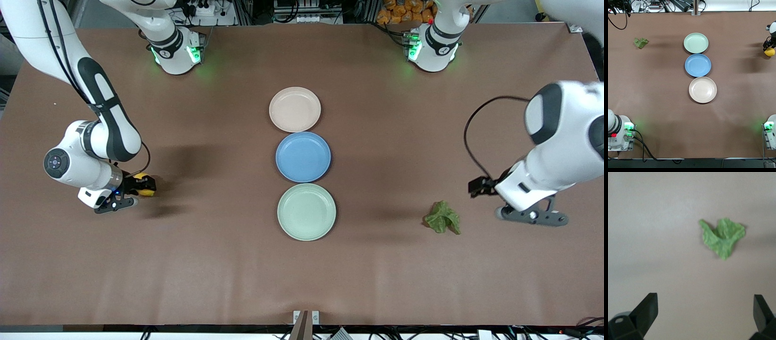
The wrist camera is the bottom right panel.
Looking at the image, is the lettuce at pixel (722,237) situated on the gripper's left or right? Right.
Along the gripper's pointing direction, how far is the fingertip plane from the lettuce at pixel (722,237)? 27.0 centimetres.
